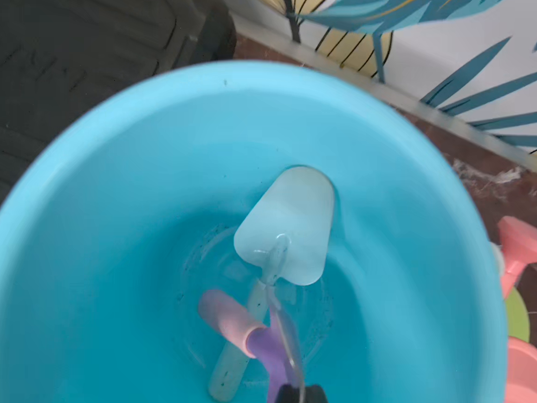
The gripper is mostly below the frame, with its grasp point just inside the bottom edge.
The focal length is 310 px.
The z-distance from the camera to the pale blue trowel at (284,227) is 23.0 centimeters.
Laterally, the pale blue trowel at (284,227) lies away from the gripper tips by 1.2 centimeters to the left.
